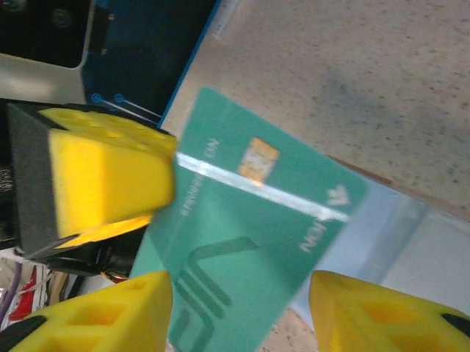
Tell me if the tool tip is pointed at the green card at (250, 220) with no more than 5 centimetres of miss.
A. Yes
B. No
A. Yes
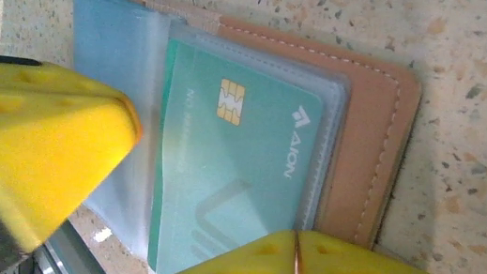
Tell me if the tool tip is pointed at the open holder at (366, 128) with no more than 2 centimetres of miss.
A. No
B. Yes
A. No
